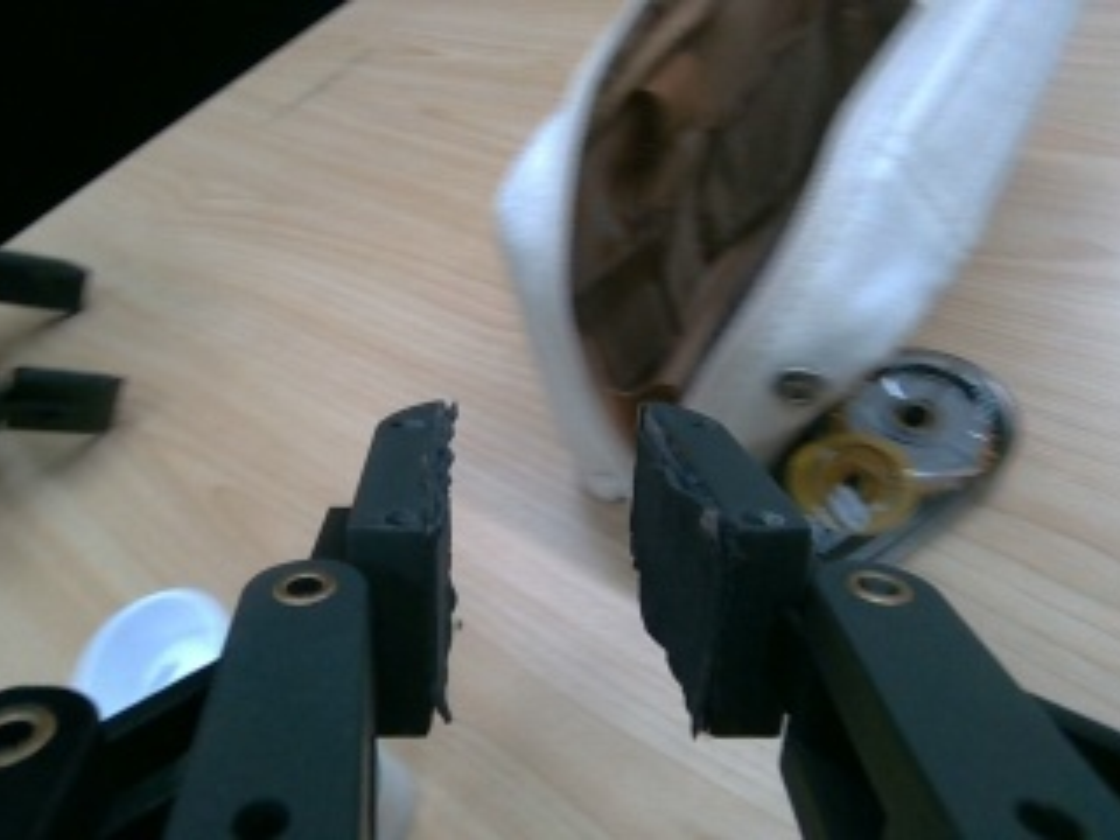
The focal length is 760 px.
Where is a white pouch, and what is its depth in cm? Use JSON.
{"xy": [754, 183], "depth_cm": 26.0}
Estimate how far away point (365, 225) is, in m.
0.35
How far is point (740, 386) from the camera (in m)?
0.15
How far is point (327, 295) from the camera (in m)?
0.32
